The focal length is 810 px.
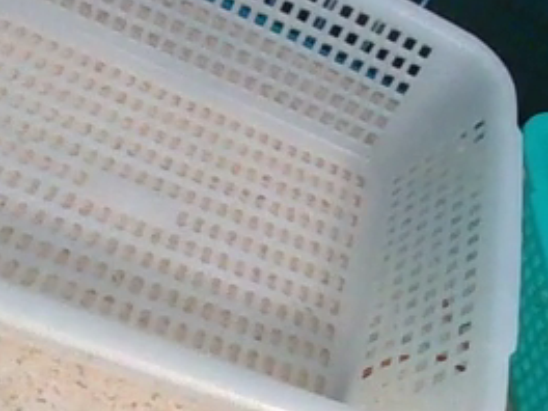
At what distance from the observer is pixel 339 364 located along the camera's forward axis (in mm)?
429

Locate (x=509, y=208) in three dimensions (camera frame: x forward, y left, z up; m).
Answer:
(0.396, -0.118, -0.002)

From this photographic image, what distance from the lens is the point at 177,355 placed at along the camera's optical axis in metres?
0.29

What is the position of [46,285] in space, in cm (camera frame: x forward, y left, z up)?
(39.9, 10.7, -3.8)

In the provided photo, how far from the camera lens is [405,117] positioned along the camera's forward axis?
49.2 cm

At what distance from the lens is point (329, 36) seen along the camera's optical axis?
18.57 inches

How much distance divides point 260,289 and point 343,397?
7.2cm

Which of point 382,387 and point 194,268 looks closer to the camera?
point 382,387

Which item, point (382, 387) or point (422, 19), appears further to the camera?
point (422, 19)

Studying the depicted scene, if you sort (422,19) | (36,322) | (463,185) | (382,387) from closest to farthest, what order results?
(36,322), (382,387), (463,185), (422,19)

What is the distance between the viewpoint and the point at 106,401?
385mm

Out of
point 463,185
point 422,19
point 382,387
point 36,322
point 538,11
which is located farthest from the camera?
point 538,11

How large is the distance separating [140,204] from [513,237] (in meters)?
0.20

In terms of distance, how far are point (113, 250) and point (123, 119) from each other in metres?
0.09

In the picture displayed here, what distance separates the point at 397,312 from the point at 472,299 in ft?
0.18

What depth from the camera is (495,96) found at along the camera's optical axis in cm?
44.7

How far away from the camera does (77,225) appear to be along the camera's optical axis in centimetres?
42.2

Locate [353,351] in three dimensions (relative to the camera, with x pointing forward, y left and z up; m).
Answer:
(0.431, -0.043, -0.078)

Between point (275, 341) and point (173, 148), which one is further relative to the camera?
point (173, 148)

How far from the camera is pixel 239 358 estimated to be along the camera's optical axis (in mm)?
414

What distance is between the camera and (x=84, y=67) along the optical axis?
0.48 meters

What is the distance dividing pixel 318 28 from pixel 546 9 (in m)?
0.17

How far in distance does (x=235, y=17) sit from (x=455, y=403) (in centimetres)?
25.5
